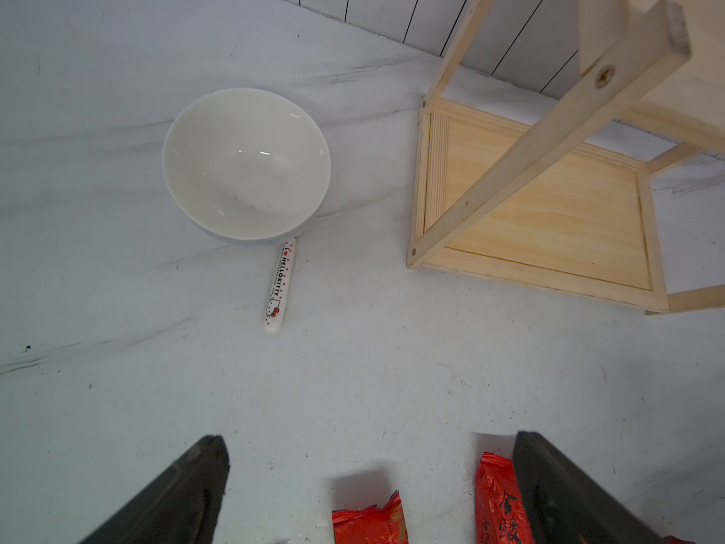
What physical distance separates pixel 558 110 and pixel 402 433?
0.24 m

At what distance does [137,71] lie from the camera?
0.29 meters

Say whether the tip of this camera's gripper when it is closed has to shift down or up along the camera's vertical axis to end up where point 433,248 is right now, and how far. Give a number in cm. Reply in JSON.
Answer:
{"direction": "up", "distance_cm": 6.9}

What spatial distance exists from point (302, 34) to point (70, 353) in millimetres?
360

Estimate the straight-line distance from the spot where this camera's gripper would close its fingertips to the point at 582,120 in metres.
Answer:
0.14

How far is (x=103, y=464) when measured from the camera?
0.22m

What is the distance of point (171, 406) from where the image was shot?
233 millimetres

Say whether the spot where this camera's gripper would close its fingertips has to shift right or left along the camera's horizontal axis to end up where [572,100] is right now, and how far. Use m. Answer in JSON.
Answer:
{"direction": "right", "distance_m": 0.084}

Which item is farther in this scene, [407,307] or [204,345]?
[407,307]

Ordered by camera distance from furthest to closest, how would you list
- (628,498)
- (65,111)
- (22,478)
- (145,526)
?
(628,498) → (65,111) → (22,478) → (145,526)

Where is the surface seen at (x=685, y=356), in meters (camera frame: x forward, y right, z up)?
(0.353, 0.375, -0.091)

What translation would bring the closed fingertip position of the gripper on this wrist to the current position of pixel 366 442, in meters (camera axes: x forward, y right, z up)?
(0.163, 0.004, -0.084)

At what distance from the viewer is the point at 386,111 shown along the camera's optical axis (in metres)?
0.34

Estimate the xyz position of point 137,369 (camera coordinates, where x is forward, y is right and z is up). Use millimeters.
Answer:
(234, -174, -71)

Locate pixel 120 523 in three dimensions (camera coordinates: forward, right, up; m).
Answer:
(0.060, -0.048, -0.047)

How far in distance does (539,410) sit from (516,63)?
1.242 feet

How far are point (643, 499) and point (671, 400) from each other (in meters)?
0.11

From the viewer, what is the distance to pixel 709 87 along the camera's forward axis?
113 mm

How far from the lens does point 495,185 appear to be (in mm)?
170

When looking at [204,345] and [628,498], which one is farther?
[628,498]

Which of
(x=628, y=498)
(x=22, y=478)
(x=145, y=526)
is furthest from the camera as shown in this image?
(x=628, y=498)

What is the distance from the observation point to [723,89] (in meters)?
0.12

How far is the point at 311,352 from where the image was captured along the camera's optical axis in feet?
0.87

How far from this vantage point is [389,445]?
10.29 inches

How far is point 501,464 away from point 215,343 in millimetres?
261

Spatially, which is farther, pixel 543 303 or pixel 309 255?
pixel 543 303

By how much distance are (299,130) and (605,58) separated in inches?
7.93
